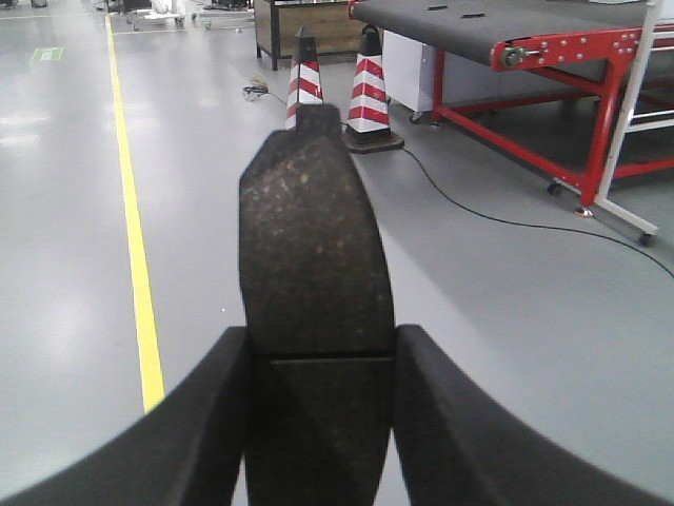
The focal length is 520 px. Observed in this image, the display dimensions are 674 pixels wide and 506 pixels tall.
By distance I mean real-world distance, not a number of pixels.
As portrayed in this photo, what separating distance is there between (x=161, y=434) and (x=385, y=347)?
0.182 ft

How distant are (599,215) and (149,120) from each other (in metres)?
2.739

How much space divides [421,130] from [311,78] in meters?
0.848

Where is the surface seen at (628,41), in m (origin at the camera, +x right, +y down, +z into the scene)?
(1.107, -0.686, 1.897)

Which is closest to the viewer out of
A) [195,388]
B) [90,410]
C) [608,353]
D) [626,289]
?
[195,388]

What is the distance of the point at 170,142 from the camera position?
10.157 ft

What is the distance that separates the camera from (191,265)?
194.7 centimetres

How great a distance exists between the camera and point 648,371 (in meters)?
1.479

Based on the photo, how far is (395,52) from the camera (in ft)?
11.406

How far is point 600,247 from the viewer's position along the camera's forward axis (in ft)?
6.679

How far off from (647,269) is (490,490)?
7.107 feet

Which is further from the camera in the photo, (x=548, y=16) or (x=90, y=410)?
(x=548, y=16)

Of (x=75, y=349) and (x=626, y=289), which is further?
(x=626, y=289)

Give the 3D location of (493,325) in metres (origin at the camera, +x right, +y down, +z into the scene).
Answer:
(0.544, 0.307, 1.672)

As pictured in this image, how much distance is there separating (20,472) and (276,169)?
54.21 inches

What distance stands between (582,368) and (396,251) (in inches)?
31.38

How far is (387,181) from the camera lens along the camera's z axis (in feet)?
8.710

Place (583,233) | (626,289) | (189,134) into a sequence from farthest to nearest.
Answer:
(189,134), (583,233), (626,289)

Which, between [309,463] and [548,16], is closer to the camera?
[309,463]

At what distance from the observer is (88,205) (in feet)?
7.876

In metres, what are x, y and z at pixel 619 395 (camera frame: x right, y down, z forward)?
(0.798, 0.448, 1.408)

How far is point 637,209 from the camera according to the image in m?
2.309

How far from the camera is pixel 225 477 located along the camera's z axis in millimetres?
92
